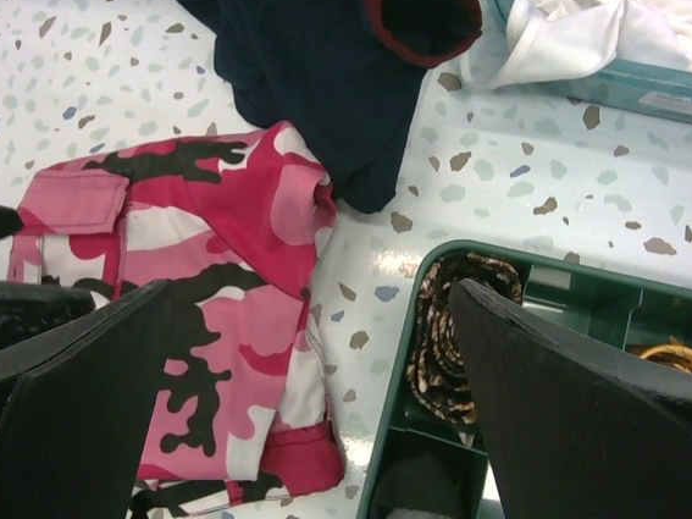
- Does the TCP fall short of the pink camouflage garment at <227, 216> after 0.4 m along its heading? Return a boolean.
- false
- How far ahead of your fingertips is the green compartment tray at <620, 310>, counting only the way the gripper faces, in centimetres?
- I'd say 7 cm.
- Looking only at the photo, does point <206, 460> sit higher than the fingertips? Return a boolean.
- False.
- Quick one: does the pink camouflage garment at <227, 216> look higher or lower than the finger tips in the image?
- In the image, the pink camouflage garment at <227, 216> appears higher than the finger tips.
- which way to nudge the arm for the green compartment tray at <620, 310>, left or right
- From what I can see, right.
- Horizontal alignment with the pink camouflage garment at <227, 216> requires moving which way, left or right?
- Left.
